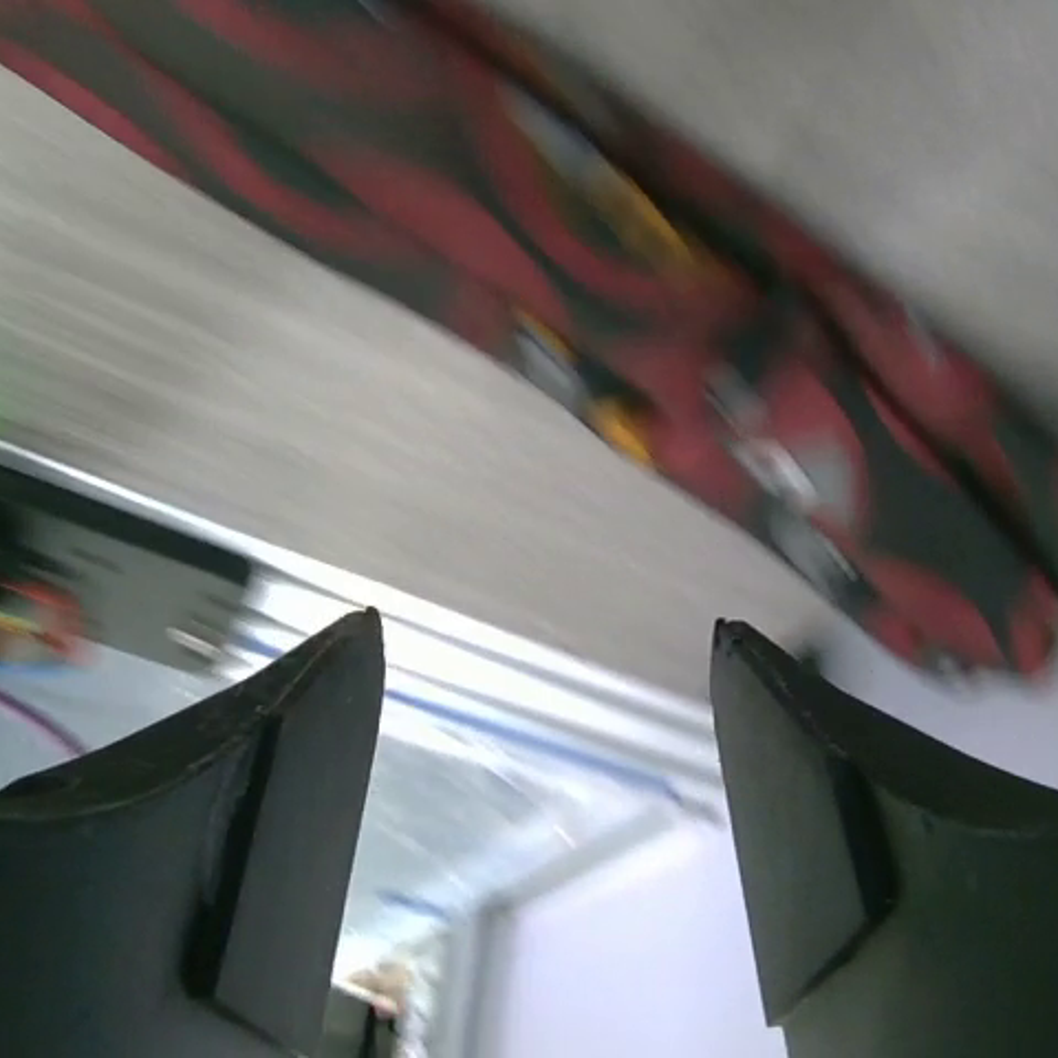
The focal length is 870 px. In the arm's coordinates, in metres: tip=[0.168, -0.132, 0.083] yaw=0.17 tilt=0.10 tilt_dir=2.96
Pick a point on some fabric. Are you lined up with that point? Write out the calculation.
Fabric: at (435, 155)
Where the gripper would land: (577, 384)
Error right in the image ≈ -0.027 m
Error up in the image ≈ 0.051 m
Image right, in the arm's axes = (cos(yaw), sin(yaw)) = (cos(0.17), sin(0.17)) = (0.986, 0.169)
Image up, in the arm's axes = (-sin(yaw), cos(yaw)) = (-0.169, 0.986)
Move = error right × image right + error up × image up = -0.027 × (0.986, 0.169) + 0.051 × (-0.169, 0.986) = (-0.035, 0.046) m
Goal = tip + move = (0.168, -0.132) + (-0.035, 0.046) = (0.133, -0.086) m
Length of the move = √((-0.035)² + 0.046²) = 0.058 m
Lined up (within 0.02 m)? 0.058 ≥ 0.02, so no
